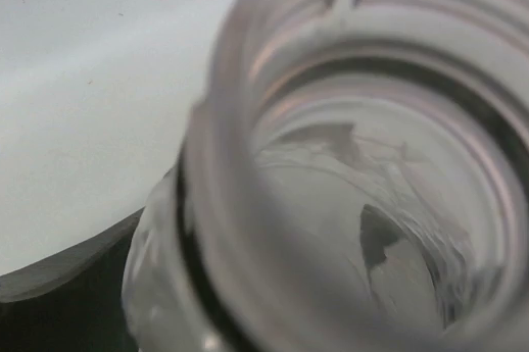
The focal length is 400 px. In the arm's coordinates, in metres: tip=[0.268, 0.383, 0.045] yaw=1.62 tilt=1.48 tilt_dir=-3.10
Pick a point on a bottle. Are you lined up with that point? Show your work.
Bottle: at (358, 237)
Spot straight below the gripper: (256, 244)
Gap right in the picture ≈ 0.045 m
Gap up in the picture ≈ 0.005 m
Picture right, in the arm's axes = (cos(yaw), sin(yaw)) = (cos(1.62), sin(1.62)) = (-0.049, 0.999)
Picture up, in the arm's axes = (-sin(yaw), cos(yaw)) = (-0.999, -0.049)
Move = gap right · picture right + gap up · picture up = 0.045 · (-0.049, 0.999) + 0.005 · (-0.999, -0.049) = (-0.007, 0.045) m
Target = tip + move = (0.268, 0.383) + (-0.007, 0.045) = (0.261, 0.428) m
Distance to move = √((-0.007)² + 0.045²) = 0.046 m
Lined up (within 0.02 m)? 0.046 ≥ 0.02, so no
